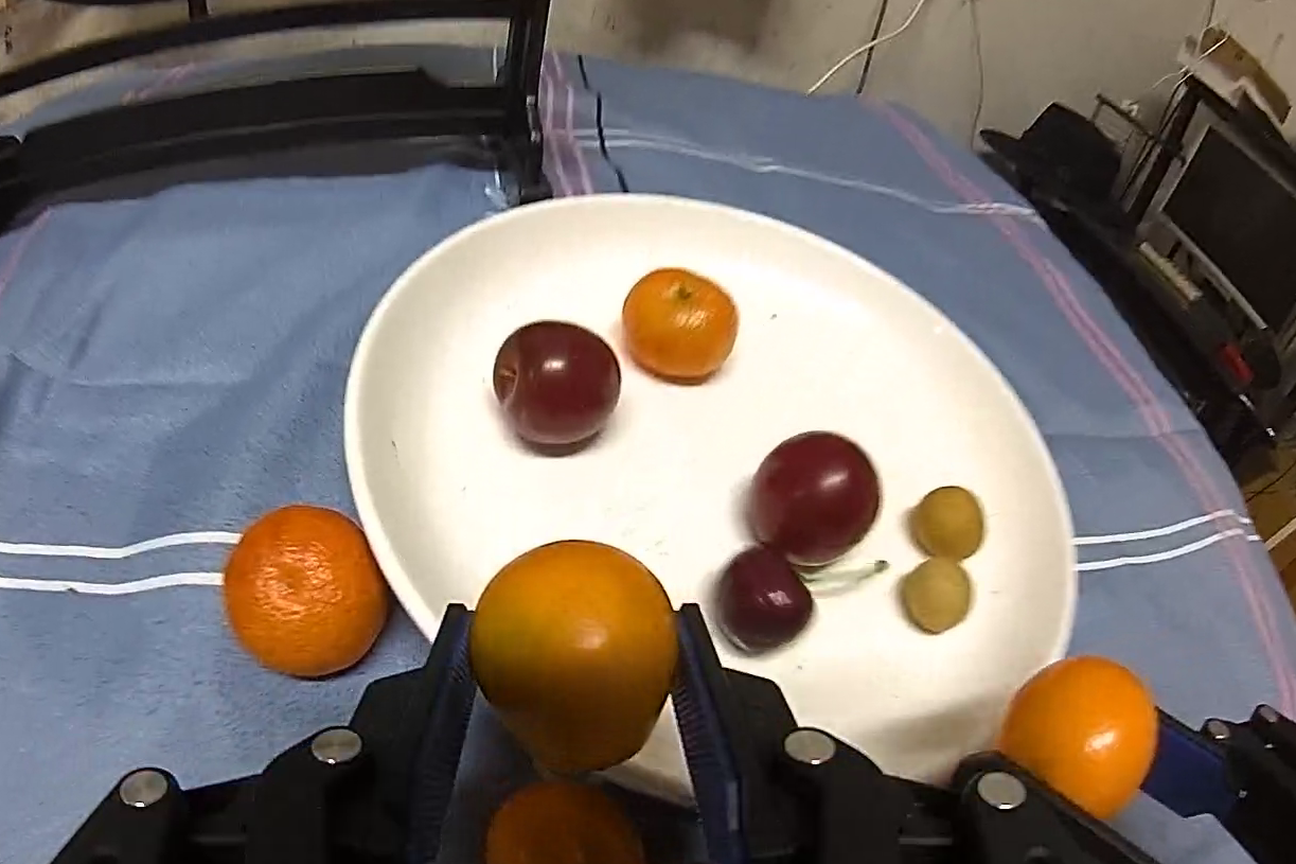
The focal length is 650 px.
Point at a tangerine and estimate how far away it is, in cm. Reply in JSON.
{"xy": [573, 653], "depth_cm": 10.2}
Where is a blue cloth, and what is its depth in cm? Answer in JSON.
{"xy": [81, 425], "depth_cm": 19.7}
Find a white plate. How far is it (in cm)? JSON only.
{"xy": [981, 446], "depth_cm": 23.1}
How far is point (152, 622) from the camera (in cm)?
15.9
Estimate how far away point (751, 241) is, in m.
0.281
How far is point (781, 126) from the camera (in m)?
0.456
